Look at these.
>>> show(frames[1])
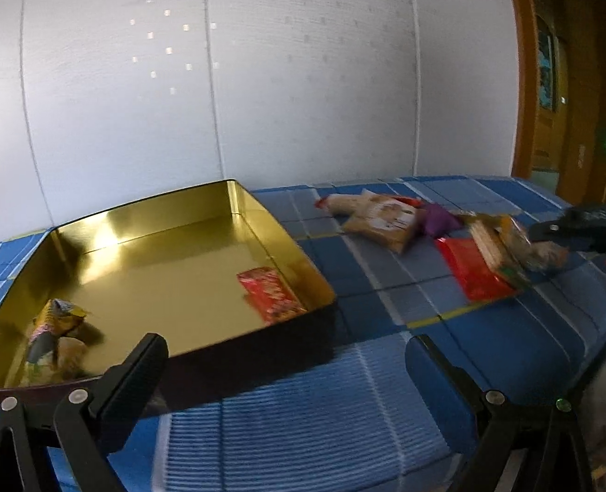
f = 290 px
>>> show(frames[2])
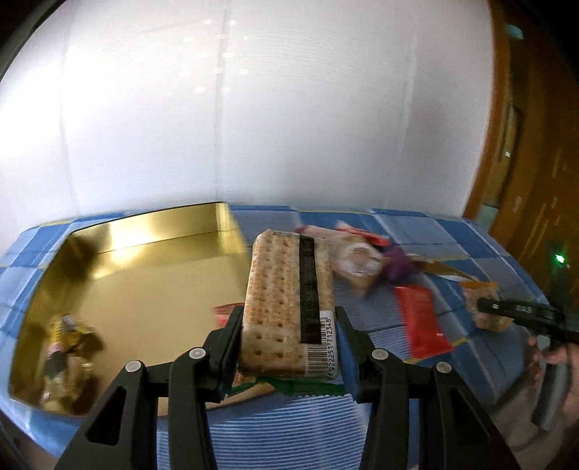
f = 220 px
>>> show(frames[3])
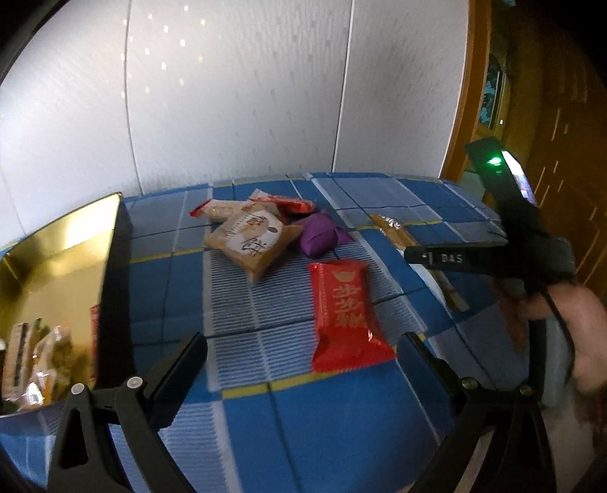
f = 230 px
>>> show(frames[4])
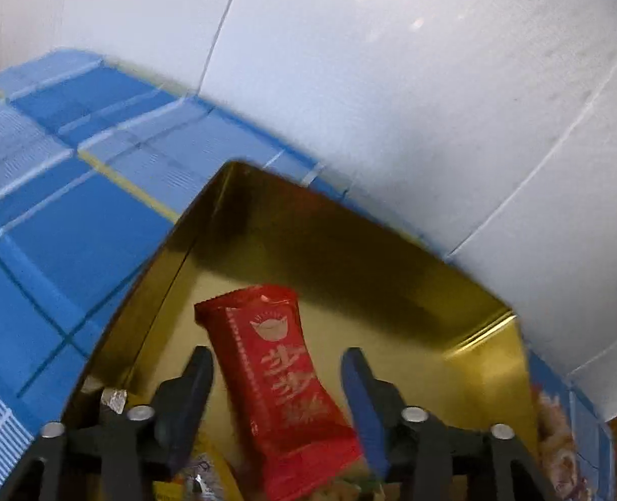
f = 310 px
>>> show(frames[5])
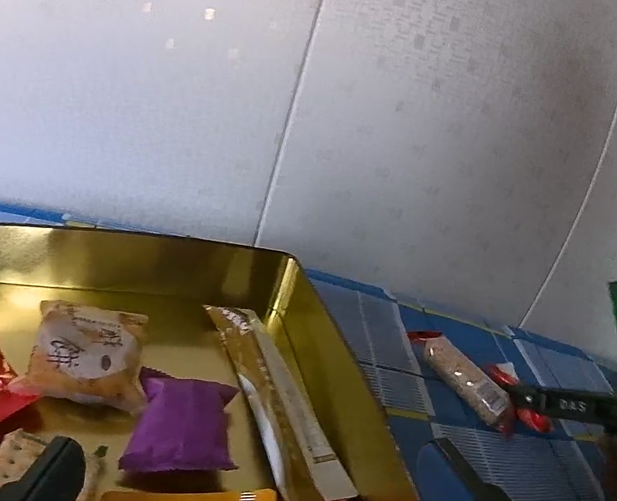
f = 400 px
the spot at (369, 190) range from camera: 426 millimetres
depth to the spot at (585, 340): 556 millimetres
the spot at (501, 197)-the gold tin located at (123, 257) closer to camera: the gold tin located at (123, 257)
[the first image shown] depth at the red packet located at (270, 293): 214 millimetres
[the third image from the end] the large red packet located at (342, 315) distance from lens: 174 millimetres
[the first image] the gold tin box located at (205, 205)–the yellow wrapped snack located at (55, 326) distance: 250 millimetres
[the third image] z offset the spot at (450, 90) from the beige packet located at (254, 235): 167 millimetres
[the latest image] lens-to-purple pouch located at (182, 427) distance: 165 millimetres
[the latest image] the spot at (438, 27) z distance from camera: 356 millimetres
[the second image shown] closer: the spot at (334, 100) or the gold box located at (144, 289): the gold box located at (144, 289)
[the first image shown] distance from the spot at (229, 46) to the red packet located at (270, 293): 408 millimetres
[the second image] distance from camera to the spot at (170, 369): 63 millimetres
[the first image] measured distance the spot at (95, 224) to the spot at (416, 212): 398 millimetres
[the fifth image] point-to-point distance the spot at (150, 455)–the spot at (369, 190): 343 millimetres
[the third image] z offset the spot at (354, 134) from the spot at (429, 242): 143 millimetres
